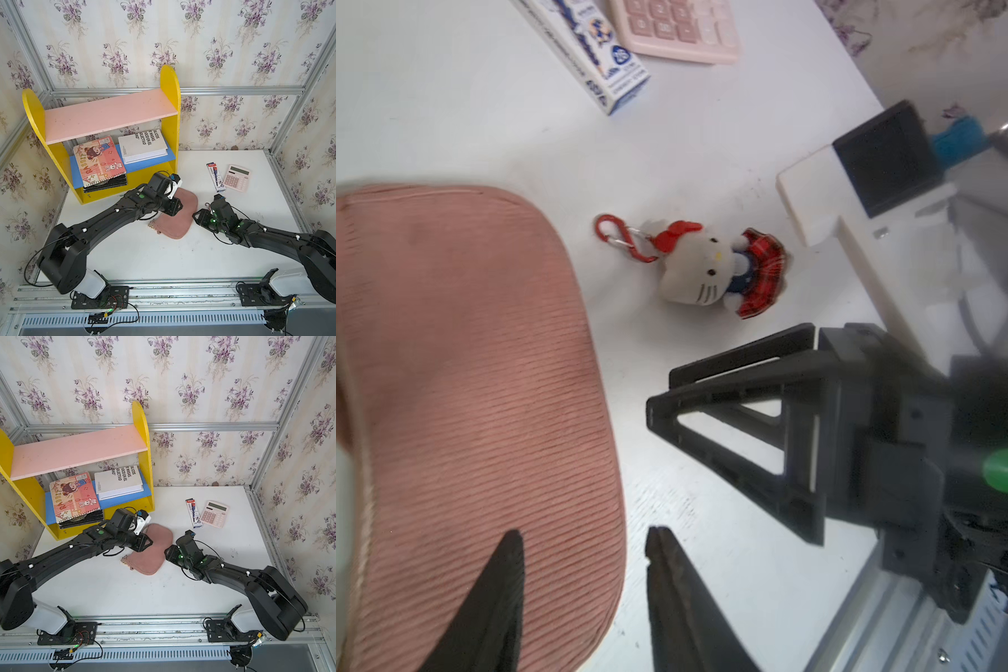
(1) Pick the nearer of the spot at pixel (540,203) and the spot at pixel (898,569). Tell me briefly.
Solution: The spot at pixel (898,569) is in front.
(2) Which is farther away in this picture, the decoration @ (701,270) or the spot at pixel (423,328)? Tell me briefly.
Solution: the decoration @ (701,270)
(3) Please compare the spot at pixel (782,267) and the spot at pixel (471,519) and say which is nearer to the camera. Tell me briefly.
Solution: I'd say the spot at pixel (471,519).
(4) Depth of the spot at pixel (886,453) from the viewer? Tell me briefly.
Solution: 5.4 inches or so.
